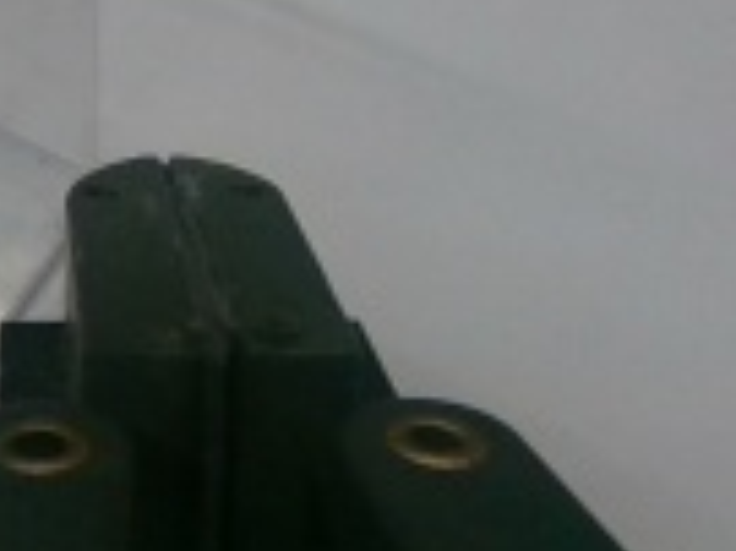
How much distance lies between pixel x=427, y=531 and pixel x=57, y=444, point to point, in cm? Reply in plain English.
~2.2 centimeters
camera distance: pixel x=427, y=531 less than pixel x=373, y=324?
Yes.
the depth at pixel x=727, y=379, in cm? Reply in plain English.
It's roughly 18.1 centimeters from the lens.
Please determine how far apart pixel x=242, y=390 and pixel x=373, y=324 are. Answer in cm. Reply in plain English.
Straight line: 9.8 centimeters.
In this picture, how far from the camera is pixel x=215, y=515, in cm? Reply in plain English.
Depth: 8.2 centimeters.
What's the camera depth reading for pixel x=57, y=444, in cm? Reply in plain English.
Approximately 7.0 centimeters.
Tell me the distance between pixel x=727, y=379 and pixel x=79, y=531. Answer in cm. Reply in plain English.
It comes to 13.4 centimeters.
